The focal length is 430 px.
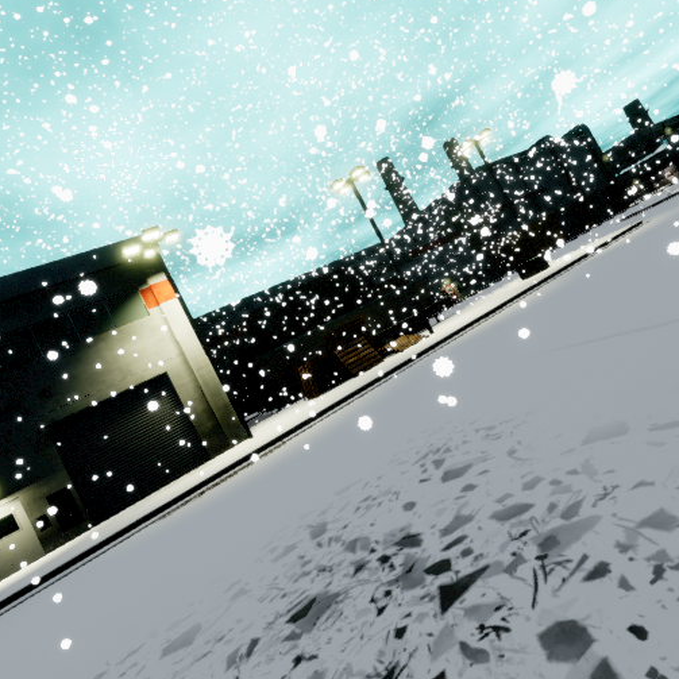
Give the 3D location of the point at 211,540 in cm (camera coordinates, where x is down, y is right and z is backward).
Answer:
(352, -224, -774)

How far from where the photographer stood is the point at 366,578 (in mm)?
3902

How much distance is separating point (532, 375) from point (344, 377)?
16793 mm

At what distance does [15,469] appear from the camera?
17226mm

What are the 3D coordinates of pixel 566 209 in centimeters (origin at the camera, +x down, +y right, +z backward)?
(-2104, 3675, -6876)

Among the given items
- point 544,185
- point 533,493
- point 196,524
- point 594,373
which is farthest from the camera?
point 544,185

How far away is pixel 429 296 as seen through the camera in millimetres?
34937

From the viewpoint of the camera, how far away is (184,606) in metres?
5.50

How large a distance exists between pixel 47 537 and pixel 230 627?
1709cm

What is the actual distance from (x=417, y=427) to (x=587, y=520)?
4799mm

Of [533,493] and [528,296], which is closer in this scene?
[533,493]

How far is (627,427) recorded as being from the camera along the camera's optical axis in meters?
4.06

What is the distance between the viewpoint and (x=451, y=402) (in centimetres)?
743

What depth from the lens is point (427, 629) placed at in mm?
2924

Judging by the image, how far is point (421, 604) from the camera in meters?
3.19

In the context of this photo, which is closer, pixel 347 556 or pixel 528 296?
pixel 347 556

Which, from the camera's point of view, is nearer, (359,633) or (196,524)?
(359,633)

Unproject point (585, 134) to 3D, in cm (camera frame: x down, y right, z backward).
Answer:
(-3564, 4266, -7319)

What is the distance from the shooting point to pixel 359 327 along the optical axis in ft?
79.7

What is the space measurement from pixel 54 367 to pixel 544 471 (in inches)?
787

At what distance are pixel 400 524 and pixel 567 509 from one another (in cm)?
177

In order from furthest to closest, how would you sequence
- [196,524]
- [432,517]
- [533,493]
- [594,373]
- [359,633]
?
[196,524], [594,373], [432,517], [533,493], [359,633]

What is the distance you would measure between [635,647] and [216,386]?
1979 centimetres
